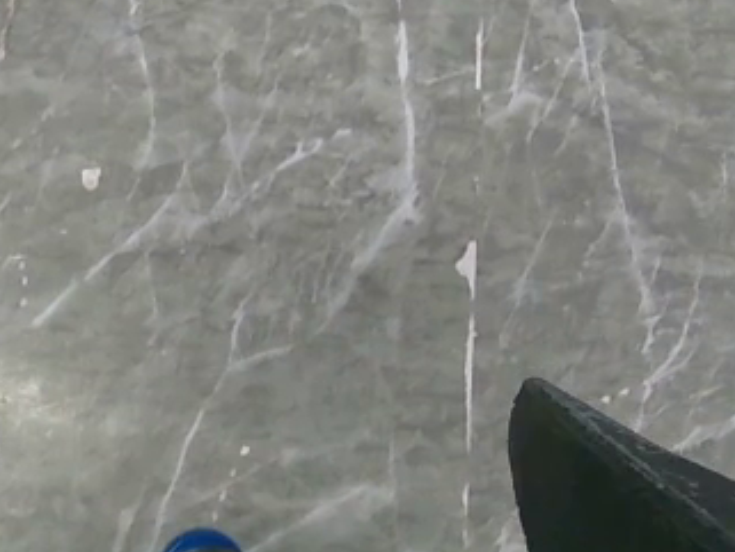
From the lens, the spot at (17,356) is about 35.6 centimetres away.
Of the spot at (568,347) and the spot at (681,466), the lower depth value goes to the spot at (681,466).
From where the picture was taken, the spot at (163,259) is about 38.4 centimetres away.
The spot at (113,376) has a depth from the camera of 36.6 centimetres.
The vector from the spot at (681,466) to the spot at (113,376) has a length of 29.5 centimetres.
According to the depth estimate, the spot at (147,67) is 40.1 centimetres from the camera.
